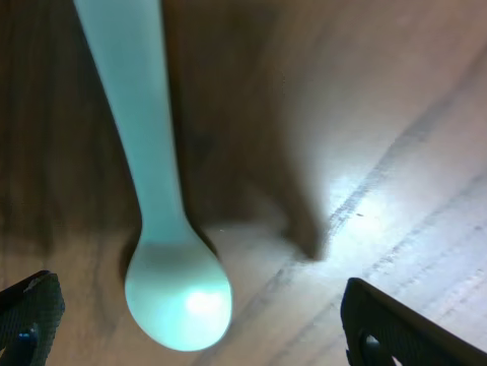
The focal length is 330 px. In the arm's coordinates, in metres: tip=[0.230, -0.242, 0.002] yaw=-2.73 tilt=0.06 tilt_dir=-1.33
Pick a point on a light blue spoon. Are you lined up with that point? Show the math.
Light blue spoon: at (178, 288)
Spot straight below the gripper: (196, 288)
Error right in the picture ≈ -0.005 m
Error up in the picture ≈ 0.000 m
Picture right, in the arm's axes = (cos(yaw), sin(yaw)) = (cos(-2.73), sin(-2.73)) = (-0.916, -0.400)
Picture up, in the arm's axes = (-sin(yaw), cos(yaw)) = (0.400, -0.916)
Move = error right × picture right + error up × picture up = -0.005 × (-0.916, -0.400) + 0.000 × (0.400, -0.916) = (0.005, 0.002) m
Goal = tip + move = (0.230, -0.242) + (0.005, 0.002) = (0.235, -0.240) m
Length of the move = √(0.005² + 0.002²) = 0.005 m
Lined up (within 0.02 m)? 0.005 < 0.02, so yes
